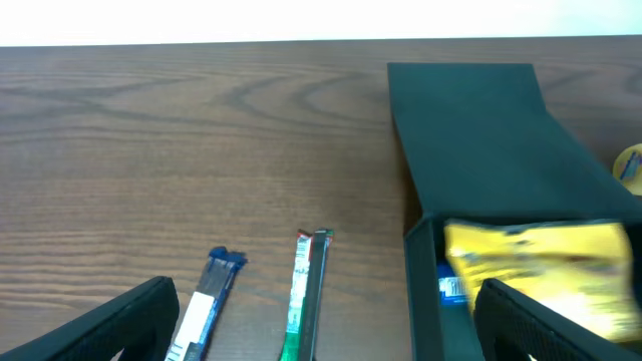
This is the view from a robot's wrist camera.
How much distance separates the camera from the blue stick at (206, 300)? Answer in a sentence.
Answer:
Measured from the camera, the blue stick at (206, 300) is 31.0 cm away.
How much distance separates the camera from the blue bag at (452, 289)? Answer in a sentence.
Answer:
Measured from the camera, the blue bag at (452, 289) is 29.5 cm away.
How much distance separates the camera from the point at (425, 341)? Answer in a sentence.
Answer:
Measured from the camera, the point at (425, 341) is 28.1 cm away.
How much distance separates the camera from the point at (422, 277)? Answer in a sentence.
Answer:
Measured from the camera, the point at (422, 277) is 29.3 cm away.
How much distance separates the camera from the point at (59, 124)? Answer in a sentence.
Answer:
Measured from the camera, the point at (59, 124) is 41.1 cm away.
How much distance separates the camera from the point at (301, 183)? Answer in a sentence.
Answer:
Measured from the camera, the point at (301, 183) is 38.0 cm away.
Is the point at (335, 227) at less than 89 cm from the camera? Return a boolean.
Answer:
True
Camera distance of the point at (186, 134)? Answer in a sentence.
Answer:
The camera sees the point at (186, 134) at a depth of 40.4 cm.
